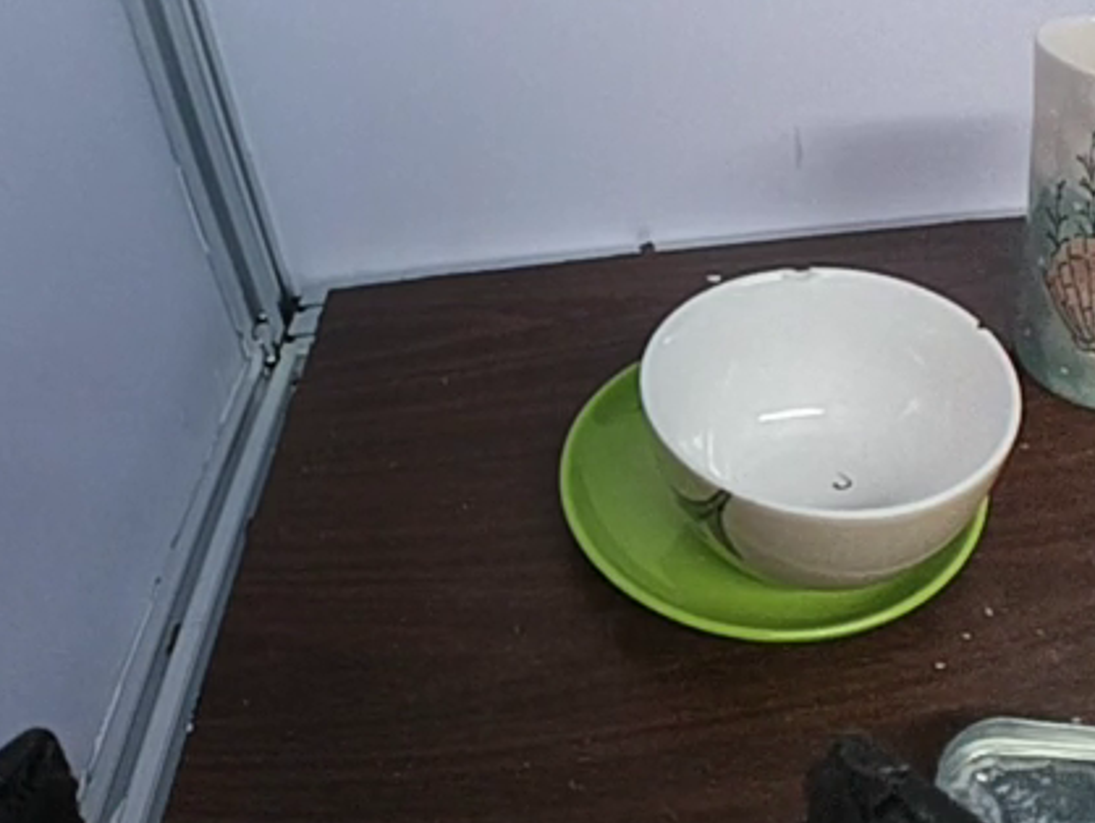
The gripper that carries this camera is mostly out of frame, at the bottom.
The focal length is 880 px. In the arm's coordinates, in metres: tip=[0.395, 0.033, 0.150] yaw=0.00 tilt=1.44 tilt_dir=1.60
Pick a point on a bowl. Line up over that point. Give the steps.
Bowl: at (834, 415)
Spot straight below the gripper: below the image
Gap right in the image ≈ 0.120 m
Gap up in the image ≈ 0.183 m
Image right, in the arm's axes = (cos(yaw), sin(yaw)) = (cos(0.00), sin(0.00)) = (1.000, 0.000)
Image up, in the arm's axes = (-sin(yaw), cos(yaw)) = (0.000, 1.000)
Move = gap right × image right + gap up × image up = 0.120 × (1.000, 0.000) + 0.183 × (0.000, 1.000) = (0.120, 0.183) m
Target = tip + move = (0.395, 0.033) + (0.120, 0.183) = (0.515, 0.216) m
Distance to move = √(0.120² + 0.183²) = 0.219 m
Lined up before the move (within 0.02 m)? 0.219 ≥ 0.02, so no
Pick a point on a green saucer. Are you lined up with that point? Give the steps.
Green saucer: at (630, 522)
Spot straight below the gripper: below the image
Gap right in the image ≈ 0.041 m
Gap up in the image ≈ 0.161 m
Image right, in the arm's axes = (cos(yaw), sin(yaw)) = (cos(0.00), sin(0.00)) = (1.000, 0.000)
Image up, in the arm's axes = (-sin(yaw), cos(yaw)) = (0.000, 1.000)
Move = gap right × image right + gap up × image up = 0.041 × (1.000, 0.000) + 0.161 × (0.000, 1.000) = (0.041, 0.161) m
Target = tip + move = (0.395, 0.033) + (0.041, 0.161) = (0.436, 0.194) m
Distance to move = √(0.041² + 0.161²) = 0.166 m
Lined up (within 0.02 m)? 0.166 ≥ 0.02, so no
